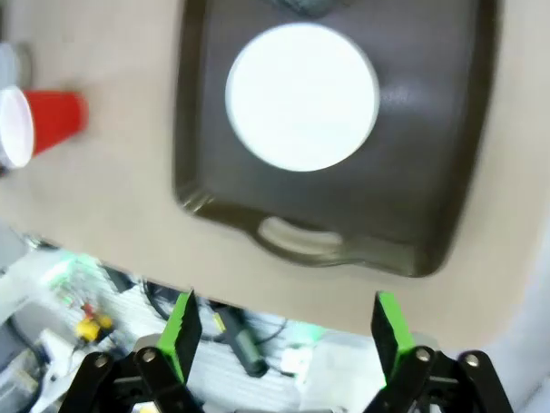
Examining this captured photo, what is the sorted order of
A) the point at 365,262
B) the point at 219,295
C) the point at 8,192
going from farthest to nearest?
the point at 8,192
the point at 219,295
the point at 365,262

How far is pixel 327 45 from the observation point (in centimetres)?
21.8

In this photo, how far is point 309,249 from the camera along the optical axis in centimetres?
32.8

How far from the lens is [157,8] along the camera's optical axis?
0.993 feet

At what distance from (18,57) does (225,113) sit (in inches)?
15.47

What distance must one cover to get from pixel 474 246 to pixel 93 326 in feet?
2.878

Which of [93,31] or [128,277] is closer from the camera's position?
[93,31]

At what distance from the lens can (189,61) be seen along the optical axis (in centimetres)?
29.6

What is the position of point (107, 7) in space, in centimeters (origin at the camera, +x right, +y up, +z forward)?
(-20.9, 24.6, 31.9)

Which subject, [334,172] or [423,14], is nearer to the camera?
[423,14]

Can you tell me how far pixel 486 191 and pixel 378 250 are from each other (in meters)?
0.122

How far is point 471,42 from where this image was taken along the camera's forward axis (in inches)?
8.83

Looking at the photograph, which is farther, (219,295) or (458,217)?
(219,295)

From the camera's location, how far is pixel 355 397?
0.467 meters

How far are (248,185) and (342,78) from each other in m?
0.159

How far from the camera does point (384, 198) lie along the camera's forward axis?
0.987 ft

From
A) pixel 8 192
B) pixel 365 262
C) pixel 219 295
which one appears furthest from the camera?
pixel 8 192

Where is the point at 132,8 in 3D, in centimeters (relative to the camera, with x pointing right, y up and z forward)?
(-16.6, 23.0, 31.1)

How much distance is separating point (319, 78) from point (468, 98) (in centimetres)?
13.6

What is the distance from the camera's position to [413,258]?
0.300 metres

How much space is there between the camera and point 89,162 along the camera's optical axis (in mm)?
417

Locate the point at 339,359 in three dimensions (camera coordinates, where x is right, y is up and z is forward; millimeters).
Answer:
(109, -260, 510)

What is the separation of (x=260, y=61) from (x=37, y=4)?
17.08 inches
